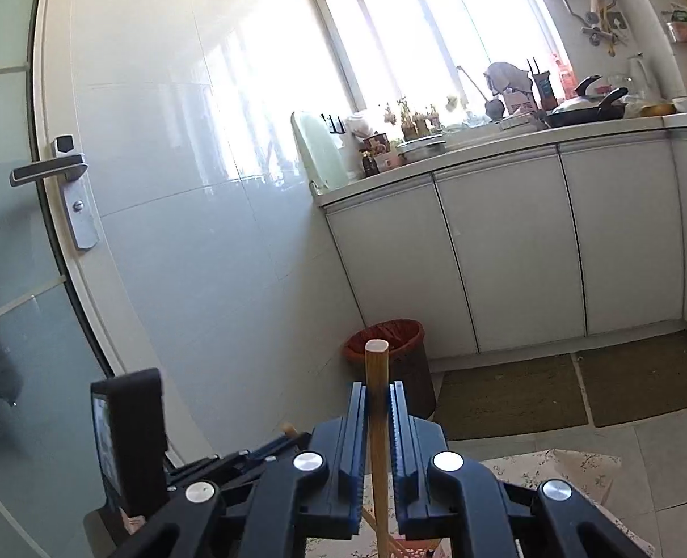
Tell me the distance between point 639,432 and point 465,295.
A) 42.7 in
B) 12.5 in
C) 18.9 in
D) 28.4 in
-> D) 28.4 in
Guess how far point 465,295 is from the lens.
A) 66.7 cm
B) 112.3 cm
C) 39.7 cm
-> B) 112.3 cm
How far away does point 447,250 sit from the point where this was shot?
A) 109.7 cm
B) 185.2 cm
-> A) 109.7 cm
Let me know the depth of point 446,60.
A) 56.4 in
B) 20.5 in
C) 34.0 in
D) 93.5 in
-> A) 56.4 in
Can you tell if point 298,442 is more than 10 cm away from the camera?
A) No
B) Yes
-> B) Yes
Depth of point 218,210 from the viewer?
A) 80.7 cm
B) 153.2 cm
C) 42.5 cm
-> A) 80.7 cm
